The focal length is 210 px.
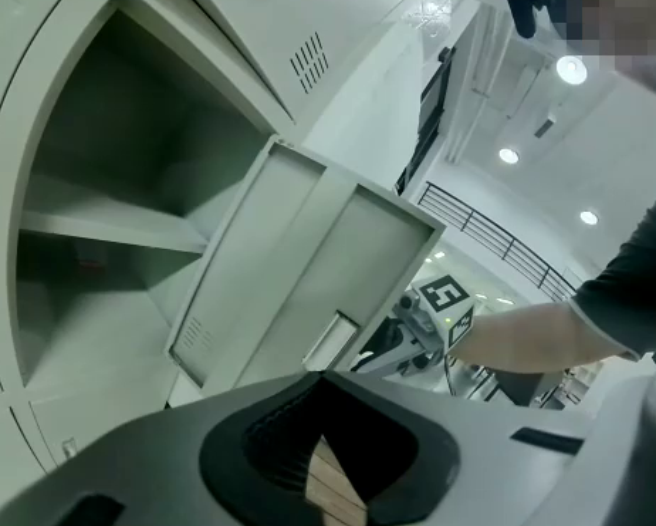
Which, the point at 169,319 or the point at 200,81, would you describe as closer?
the point at 200,81

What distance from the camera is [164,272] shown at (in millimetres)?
399

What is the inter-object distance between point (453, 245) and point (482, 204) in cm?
149.4

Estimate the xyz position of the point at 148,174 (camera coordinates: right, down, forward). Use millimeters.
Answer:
(-428, -220, 401)

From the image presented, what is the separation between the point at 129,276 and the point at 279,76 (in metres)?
0.543

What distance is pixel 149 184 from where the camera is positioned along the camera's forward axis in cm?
40.8

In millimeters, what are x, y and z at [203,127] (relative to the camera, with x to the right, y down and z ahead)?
(-250, -283, 361)

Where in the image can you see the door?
(300, 266)

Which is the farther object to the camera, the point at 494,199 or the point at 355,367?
the point at 494,199

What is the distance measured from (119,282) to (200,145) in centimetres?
36.4

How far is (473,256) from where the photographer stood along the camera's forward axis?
5.641m

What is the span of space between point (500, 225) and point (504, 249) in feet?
2.341

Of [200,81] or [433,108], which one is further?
[433,108]

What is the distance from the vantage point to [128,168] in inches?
14.02

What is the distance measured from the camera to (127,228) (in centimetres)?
21.4

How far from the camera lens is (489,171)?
5.188m

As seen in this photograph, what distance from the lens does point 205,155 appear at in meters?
0.365

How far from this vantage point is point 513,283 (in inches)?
207.34
